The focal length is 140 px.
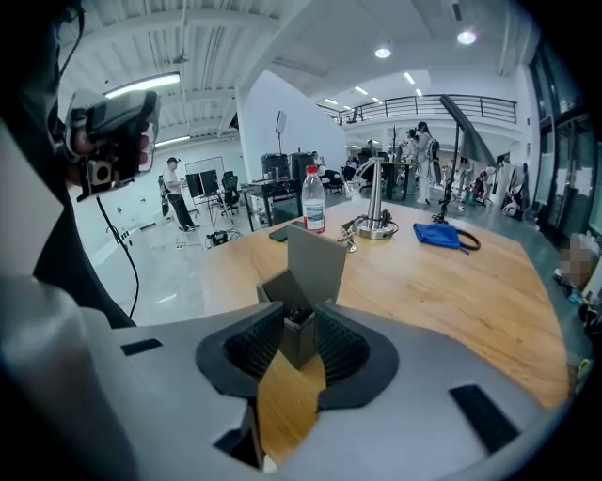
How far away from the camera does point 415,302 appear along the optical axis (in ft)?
0.706

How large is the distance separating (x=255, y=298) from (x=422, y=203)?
299.0 centimetres

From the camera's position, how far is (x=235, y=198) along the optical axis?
354.3 cm

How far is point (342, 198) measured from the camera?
2894mm

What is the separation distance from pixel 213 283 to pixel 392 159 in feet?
11.892

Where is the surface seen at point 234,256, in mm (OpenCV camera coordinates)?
(-212, 61, 424)

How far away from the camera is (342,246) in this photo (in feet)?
0.407

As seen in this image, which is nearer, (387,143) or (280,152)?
(280,152)

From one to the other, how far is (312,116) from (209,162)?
131.15 inches

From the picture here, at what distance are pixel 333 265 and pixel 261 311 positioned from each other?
8.1 centimetres

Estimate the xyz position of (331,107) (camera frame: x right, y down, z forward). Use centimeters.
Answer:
(101.3, -438.2, 371.9)

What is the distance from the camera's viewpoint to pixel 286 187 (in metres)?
1.575

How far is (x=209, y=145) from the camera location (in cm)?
354.8

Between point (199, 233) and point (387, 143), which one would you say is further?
point (387, 143)

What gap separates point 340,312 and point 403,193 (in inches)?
121.45

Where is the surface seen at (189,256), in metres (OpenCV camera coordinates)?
(-1.904, 0.328, 2.043)

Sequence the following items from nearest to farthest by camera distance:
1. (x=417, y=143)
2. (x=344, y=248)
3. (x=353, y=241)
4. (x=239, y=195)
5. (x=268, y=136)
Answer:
1. (x=344, y=248)
2. (x=353, y=241)
3. (x=417, y=143)
4. (x=268, y=136)
5. (x=239, y=195)

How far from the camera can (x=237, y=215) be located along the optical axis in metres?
3.495

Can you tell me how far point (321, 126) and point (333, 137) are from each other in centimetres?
57.3

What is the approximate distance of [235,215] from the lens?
3559 mm

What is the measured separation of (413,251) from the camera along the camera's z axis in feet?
1.144

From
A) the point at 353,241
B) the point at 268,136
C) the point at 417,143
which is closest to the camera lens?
the point at 353,241

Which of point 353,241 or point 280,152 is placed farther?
point 280,152
